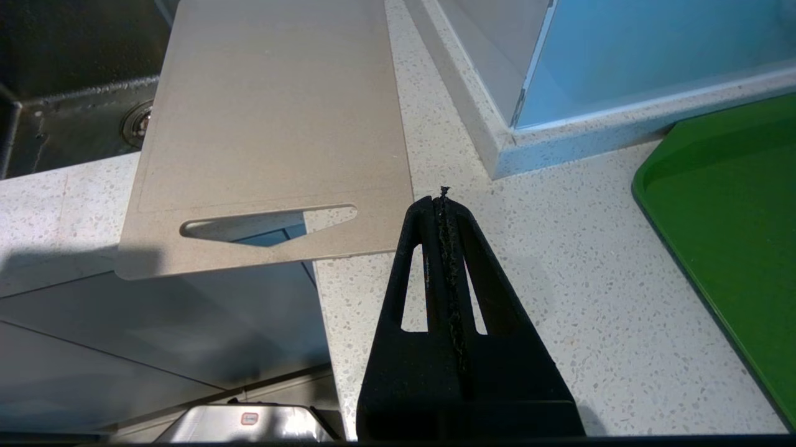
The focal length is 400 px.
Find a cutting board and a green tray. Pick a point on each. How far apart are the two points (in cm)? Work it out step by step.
Cutting board: pixel (275, 140), depth ≈ 39.9 cm
Green tray: pixel (714, 182), depth ≈ 37.7 cm
Offset in the image plane ≈ 42.9 cm
Depth offset = 39.9 − 37.7 = 2.2 cm
Distance = √(offset in the image plane² + depth offset²) = √(42.9² + 2.2²) = 43.0 cm
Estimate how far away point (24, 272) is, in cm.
34.5
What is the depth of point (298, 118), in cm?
41.1
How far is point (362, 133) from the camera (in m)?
0.402
